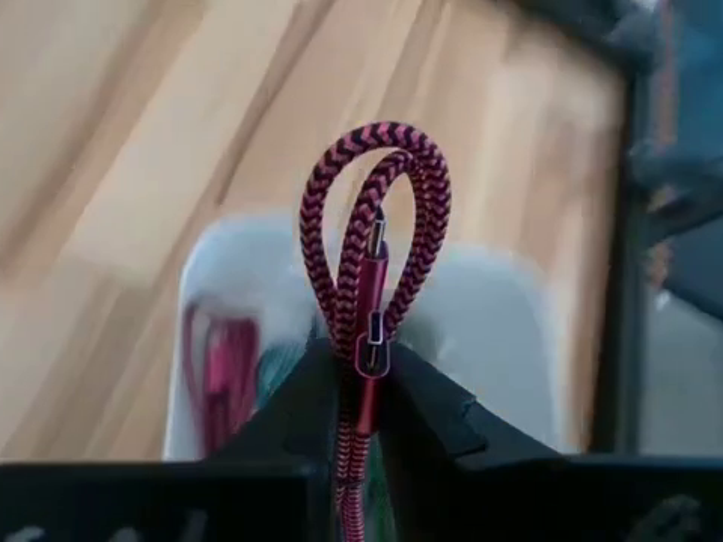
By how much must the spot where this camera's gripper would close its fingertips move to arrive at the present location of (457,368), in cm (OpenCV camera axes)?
(5.2, 3.5, 16.7)

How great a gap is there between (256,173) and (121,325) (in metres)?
0.106

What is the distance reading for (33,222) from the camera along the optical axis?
204 mm

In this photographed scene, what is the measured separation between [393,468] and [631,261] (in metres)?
0.328

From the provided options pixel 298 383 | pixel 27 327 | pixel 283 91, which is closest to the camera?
pixel 298 383

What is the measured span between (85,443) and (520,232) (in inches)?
10.93

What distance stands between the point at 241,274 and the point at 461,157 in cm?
17.5

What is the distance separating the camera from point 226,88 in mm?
270

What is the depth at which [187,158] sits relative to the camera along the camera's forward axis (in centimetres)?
24.6

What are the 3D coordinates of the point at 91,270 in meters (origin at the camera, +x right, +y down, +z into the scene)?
(-0.122, 0.000, 0.209)

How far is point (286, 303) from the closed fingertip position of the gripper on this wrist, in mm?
135

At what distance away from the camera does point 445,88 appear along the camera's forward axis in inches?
13.68

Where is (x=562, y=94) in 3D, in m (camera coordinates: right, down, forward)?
(0.159, -0.141, 0.406)

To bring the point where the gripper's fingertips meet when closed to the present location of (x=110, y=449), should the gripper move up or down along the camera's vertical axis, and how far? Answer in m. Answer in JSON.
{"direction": "down", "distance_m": 0.054}

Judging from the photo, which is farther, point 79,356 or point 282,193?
point 282,193

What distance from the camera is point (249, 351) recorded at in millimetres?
221

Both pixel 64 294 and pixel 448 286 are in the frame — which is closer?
pixel 64 294

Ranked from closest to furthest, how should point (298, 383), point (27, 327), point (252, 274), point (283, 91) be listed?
1. point (298, 383)
2. point (27, 327)
3. point (252, 274)
4. point (283, 91)

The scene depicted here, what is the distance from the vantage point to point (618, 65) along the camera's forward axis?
0.449 meters

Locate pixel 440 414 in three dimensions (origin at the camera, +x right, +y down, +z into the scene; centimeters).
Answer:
(1.1, 2.1, 7.2)

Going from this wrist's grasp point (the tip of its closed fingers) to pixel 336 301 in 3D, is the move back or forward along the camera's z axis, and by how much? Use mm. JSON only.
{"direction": "back", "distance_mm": 19}

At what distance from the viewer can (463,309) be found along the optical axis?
291 millimetres

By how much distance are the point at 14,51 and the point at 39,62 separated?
0.012 m

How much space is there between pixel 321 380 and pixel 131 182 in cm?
19.1

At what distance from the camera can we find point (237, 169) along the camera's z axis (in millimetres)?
257

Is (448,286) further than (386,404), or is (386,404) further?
(448,286)

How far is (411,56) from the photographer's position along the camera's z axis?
1.126ft
